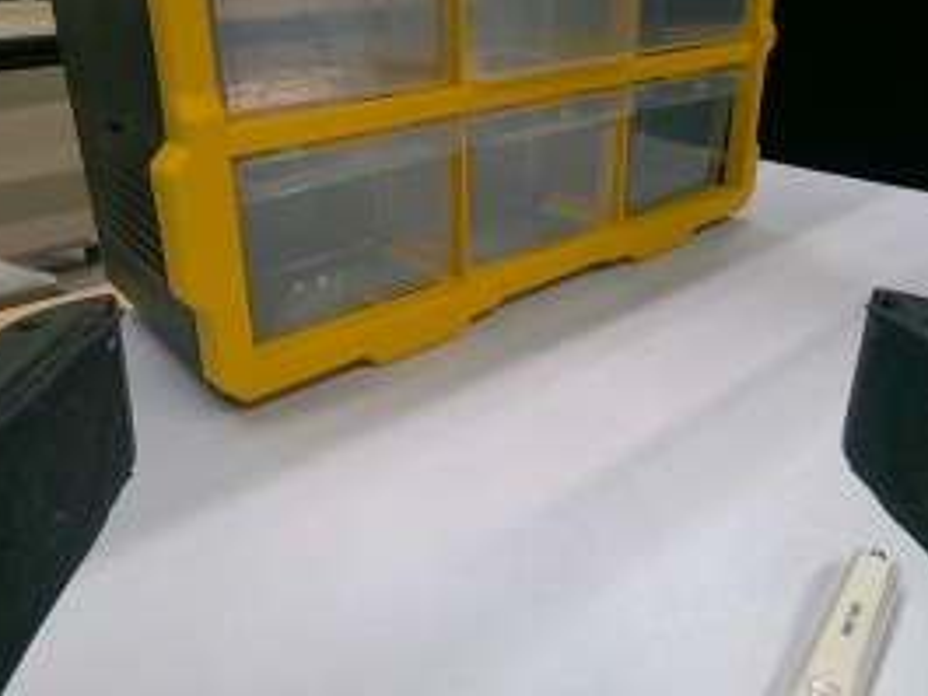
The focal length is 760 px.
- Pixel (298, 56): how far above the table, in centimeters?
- 14.1 cm.
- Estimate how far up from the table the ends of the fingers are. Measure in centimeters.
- 12.4 cm.
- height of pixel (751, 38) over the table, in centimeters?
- 12.1 cm.
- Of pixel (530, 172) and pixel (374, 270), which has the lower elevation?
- Pixel (374, 270).
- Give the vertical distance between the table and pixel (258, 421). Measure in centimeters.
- 0.0 cm.
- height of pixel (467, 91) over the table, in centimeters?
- 11.8 cm.
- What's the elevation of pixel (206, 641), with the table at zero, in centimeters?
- 0.0 cm.
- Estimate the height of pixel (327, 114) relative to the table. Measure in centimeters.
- 11.9 cm.
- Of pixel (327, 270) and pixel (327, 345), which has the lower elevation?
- Pixel (327, 345).
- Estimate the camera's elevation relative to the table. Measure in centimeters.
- 17.5 cm.
